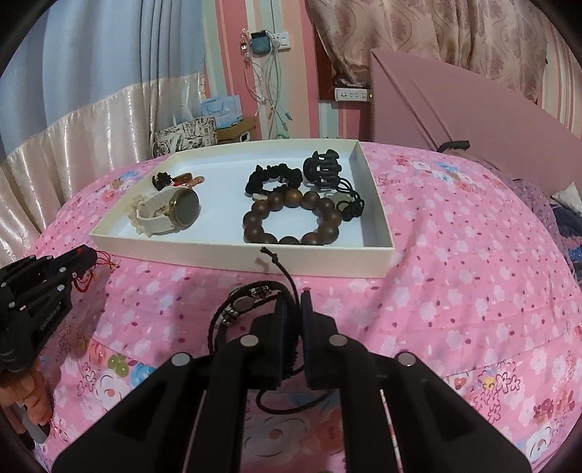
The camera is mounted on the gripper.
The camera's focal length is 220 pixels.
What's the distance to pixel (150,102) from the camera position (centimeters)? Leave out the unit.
54.6
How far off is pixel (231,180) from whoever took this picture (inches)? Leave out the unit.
12.1
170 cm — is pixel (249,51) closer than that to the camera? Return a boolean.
True
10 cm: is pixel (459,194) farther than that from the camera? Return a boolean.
True
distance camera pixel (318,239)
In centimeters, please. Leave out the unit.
18.4
